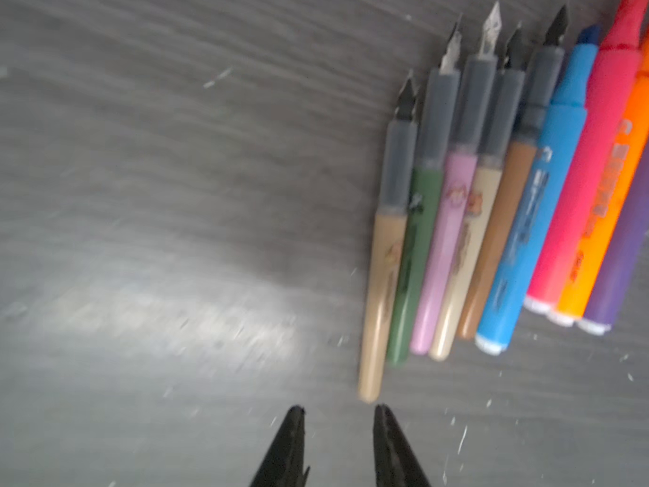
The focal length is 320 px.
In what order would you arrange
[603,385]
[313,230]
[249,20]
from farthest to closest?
[603,385] → [313,230] → [249,20]

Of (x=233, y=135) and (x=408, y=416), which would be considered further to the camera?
(x=408, y=416)

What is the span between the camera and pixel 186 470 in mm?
149

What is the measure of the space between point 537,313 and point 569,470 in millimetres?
124

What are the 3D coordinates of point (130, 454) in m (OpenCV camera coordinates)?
(-0.082, 0.084, 0.142)

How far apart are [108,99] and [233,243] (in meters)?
0.055

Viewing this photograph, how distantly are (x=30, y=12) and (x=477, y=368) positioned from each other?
20.8 centimetres

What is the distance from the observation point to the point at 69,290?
11.8 cm

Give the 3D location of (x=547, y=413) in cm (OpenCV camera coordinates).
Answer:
(12.9, 9.2, 17.5)

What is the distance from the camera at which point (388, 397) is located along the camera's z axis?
0.505ft

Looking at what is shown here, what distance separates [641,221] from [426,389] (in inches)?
4.63

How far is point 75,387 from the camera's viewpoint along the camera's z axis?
0.424 feet

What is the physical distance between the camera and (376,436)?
88 mm

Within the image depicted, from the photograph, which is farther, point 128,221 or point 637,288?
point 637,288

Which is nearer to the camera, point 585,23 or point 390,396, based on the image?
point 585,23

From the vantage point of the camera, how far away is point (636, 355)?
172 millimetres

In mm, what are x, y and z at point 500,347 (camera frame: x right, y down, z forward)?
(79, 43, 137)

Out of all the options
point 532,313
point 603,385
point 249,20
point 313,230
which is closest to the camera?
point 249,20

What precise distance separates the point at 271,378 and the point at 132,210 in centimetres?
8.2

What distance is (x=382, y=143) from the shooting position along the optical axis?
0.117 m

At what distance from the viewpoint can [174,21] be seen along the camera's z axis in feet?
0.319

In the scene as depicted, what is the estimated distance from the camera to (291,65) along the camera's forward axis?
105 mm

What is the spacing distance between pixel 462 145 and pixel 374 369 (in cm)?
9.3
